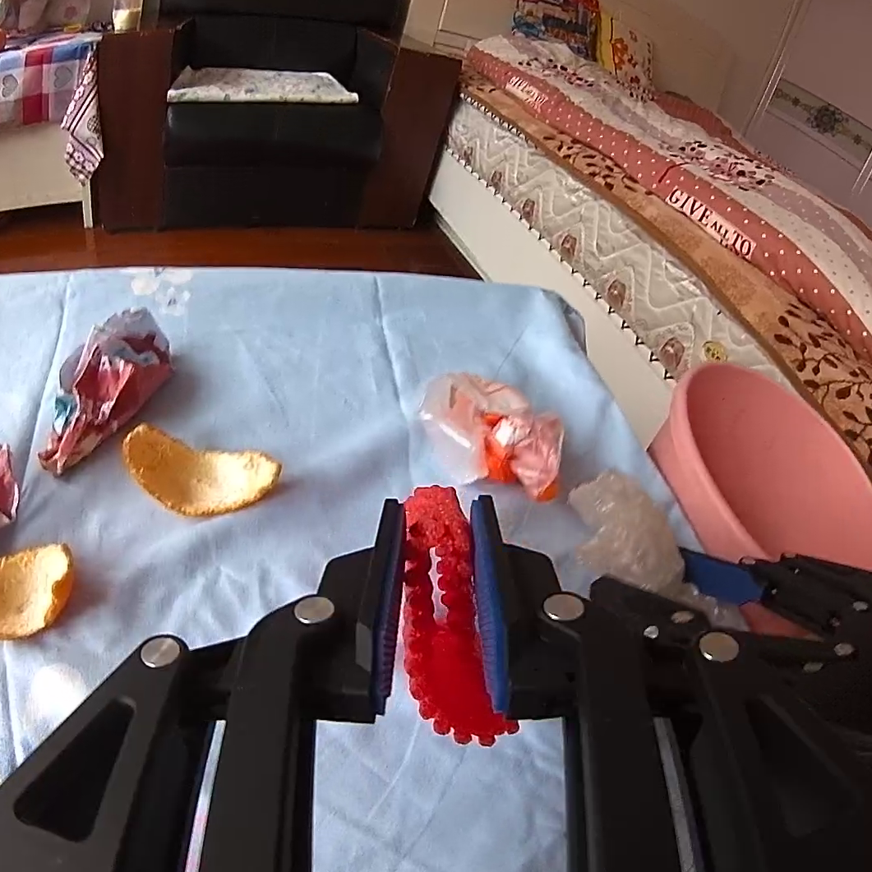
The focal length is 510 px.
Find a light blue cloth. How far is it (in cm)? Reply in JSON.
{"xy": [449, 806], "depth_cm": 14.0}
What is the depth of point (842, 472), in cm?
32.8
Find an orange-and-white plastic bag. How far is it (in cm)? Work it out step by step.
Pixel: (486, 431)
Endpoints: (421, 419), (561, 449)
Apparent size = √((561 - 421)² + (449 - 419)²) = 143 px
Actual size ≈ 7.0 cm
Distance from the camera = focal length × actual size / apparent size = 510 × 7.0 / 143 = 25.0 cm
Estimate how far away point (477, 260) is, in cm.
123.9
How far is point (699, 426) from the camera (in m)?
0.39
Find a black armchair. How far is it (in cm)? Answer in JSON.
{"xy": [239, 164], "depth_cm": 109.3}
